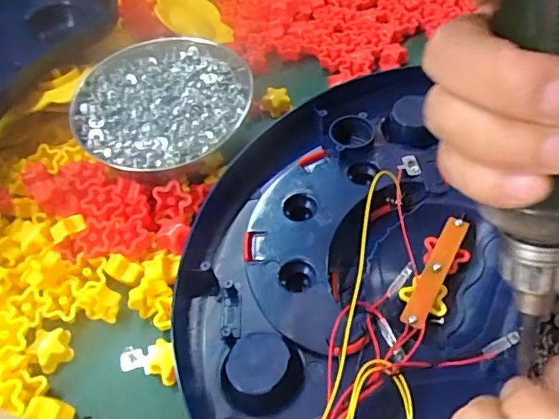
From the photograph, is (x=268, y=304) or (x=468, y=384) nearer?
(x=468, y=384)

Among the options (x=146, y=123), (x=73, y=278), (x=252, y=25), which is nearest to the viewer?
(x=73, y=278)

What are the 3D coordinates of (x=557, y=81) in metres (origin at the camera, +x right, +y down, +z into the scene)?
(0.071, -0.033, 0.133)

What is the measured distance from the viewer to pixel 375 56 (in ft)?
1.484

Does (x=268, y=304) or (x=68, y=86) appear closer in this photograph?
(x=268, y=304)

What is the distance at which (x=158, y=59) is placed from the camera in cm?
41.0

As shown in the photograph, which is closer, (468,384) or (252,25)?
(468,384)

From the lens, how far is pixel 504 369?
0.262m

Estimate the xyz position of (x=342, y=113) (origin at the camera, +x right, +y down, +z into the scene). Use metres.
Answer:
(0.044, -0.066, 0.362)

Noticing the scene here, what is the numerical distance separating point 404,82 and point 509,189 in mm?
233

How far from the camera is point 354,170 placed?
35.1 centimetres

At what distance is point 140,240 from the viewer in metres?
0.329

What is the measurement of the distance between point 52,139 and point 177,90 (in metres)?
0.114

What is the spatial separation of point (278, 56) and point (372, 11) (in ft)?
0.340

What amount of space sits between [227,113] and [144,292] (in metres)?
0.138

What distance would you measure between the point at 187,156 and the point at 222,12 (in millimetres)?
220

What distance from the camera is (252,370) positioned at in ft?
0.843

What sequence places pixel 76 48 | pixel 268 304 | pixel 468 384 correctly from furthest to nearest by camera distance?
pixel 76 48 > pixel 268 304 > pixel 468 384

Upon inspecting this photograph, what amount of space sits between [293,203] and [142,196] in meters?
0.102

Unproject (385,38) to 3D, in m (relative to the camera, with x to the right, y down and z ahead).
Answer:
(0.095, -0.153, 0.466)

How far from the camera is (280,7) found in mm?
487

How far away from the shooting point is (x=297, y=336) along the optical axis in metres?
0.282

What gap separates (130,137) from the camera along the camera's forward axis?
0.361 meters
